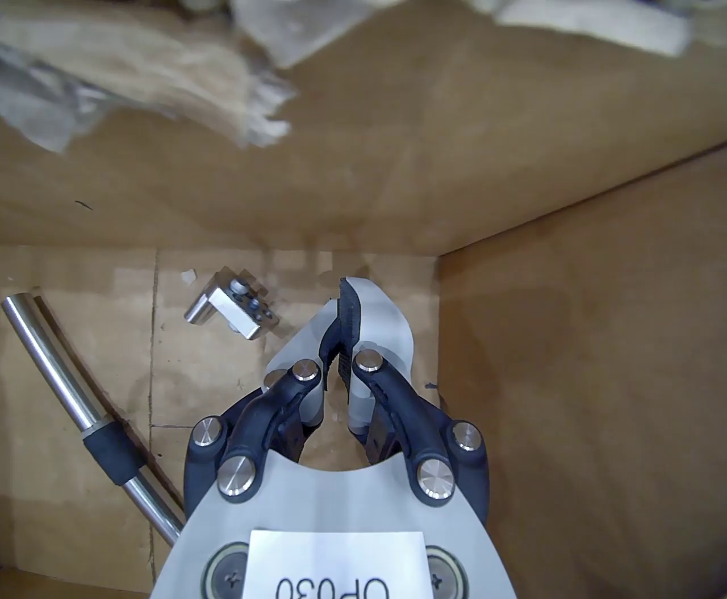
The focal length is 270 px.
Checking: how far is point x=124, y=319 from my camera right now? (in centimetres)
The camera is 40.8 centimeters from point x=124, y=319.

